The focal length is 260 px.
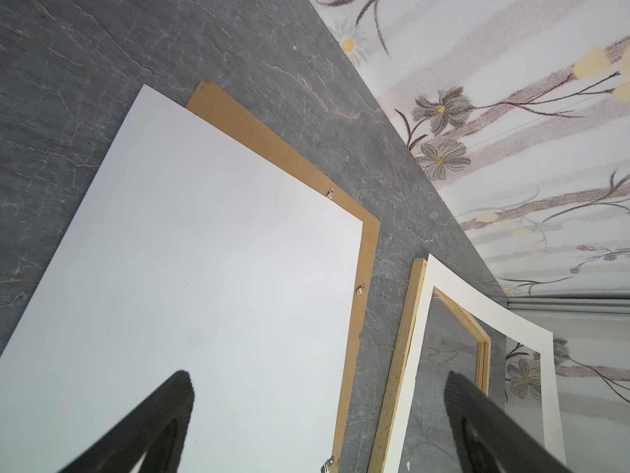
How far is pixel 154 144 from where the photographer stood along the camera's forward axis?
9.17 inches

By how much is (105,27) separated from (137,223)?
0.515 ft

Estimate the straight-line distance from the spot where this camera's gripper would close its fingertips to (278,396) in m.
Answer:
0.212

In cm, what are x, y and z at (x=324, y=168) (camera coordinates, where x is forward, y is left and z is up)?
(36.6, -1.4, 8.9)

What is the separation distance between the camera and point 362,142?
43.2 centimetres

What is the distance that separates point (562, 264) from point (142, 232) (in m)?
0.921

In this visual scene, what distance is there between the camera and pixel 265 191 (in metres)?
0.299

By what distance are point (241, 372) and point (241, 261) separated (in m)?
0.098

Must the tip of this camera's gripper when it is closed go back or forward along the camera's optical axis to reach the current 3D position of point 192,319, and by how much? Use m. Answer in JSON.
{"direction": "forward", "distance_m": 0.139}

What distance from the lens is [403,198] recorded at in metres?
0.490

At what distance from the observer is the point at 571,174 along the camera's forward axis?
0.494 meters

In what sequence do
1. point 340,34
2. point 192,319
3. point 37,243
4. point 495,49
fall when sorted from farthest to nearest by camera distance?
point 340,34 → point 495,49 → point 192,319 → point 37,243

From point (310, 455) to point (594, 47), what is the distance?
607mm

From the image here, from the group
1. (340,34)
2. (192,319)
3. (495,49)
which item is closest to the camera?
(192,319)

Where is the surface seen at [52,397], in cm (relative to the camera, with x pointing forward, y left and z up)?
(17.6, 17.0, -9.7)

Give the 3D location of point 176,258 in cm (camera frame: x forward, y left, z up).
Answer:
(23.2, 12.0, -1.8)

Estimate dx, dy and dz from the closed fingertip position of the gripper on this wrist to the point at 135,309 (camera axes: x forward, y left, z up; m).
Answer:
(0.114, 0.141, -0.003)

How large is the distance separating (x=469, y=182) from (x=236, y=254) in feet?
1.793

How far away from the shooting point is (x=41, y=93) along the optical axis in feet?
0.632

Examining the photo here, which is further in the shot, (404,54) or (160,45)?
(404,54)

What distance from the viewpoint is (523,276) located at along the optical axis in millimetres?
769

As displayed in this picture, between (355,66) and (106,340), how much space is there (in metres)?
0.506

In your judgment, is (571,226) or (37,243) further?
(571,226)

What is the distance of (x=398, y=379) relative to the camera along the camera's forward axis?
38.6 centimetres

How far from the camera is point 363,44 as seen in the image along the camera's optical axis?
44.4cm

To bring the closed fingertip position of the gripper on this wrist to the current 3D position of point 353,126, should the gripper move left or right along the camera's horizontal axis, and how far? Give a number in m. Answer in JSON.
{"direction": "right", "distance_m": 0.062}
